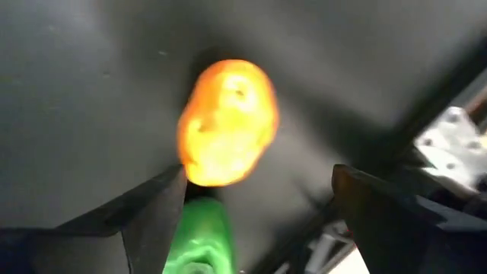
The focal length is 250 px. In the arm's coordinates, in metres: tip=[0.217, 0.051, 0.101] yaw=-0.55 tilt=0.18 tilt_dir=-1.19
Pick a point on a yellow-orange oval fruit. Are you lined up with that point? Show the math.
Yellow-orange oval fruit: pixel (229, 120)
Spot straight below the gripper: (245, 121)
Offset right in the image ≈ -0.010 m
Offset up in the image ≈ 0.001 m
Image right, in the arm's axes = (cos(yaw), sin(yaw)) = (cos(-0.55), sin(-0.55)) = (0.853, -0.523)
Image up, in the arm's axes = (-sin(yaw), cos(yaw)) = (0.523, 0.853)
Move = offset right × image right + offset up × image up = -0.010 × (0.853, -0.523) + 0.001 × (0.523, 0.853) = (-0.008, 0.006) m
Target = tip + move = (0.217, 0.051) + (-0.008, 0.006) = (0.209, 0.057) m
Length of the move = √((-0.008)² + 0.006²) = 0.010 m
Lined up (within 0.02 m)? 0.010 < 0.02, so yes
